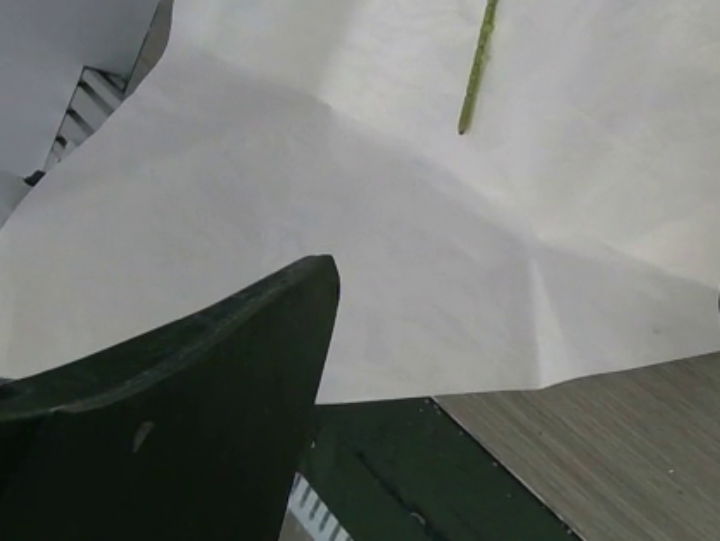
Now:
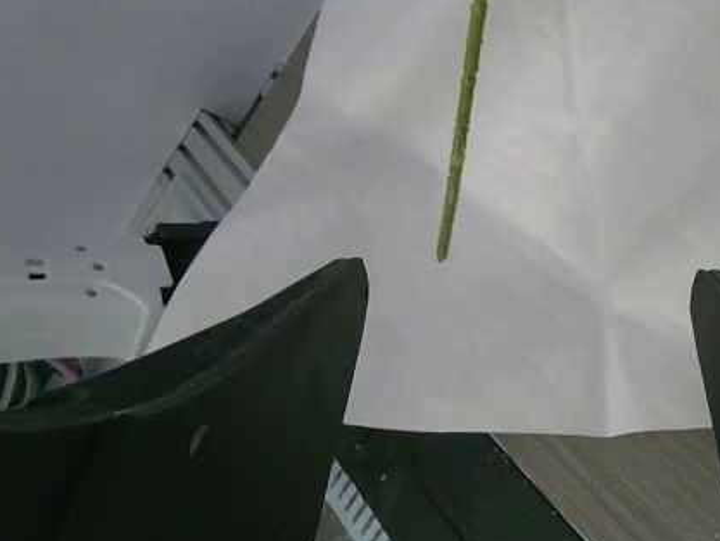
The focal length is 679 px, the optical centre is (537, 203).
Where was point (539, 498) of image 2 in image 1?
[477, 449]
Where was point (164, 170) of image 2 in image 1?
[57, 138]
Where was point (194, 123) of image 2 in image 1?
[79, 83]
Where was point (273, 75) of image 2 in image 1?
[155, 13]
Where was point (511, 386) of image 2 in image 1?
[430, 330]
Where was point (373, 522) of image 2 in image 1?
[311, 493]
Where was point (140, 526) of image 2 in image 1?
on the gripper
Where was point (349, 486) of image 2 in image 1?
hidden
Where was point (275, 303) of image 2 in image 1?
on the gripper
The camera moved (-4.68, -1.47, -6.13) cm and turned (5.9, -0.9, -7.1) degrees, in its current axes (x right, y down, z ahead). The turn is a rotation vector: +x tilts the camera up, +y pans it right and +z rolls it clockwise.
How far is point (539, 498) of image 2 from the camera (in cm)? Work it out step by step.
Match in image 1: (477, 449)
Lens distortion: small
With the camera's turn undone = (477, 449) rotated by (-5.9, 0.9, 7.1) degrees = (450, 522)
Disparity in x = 450 - 539 = -89 px
Pixels from centre = 450 - 537 = -87 px
Depth = (focal length * move right - pixels from centre * move ahead) / disparity = (679 * (-4.68) - (-87) * (-6.13)) / (-89) = (-3177.72 - 533.31) / (-89) = -3711.03 / (-89) = 41.7 cm
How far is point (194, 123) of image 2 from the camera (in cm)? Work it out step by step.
Match in image 1: (79, 83)
Lens distortion: too large to triangulate
Estimated depth ~ 71.1 cm
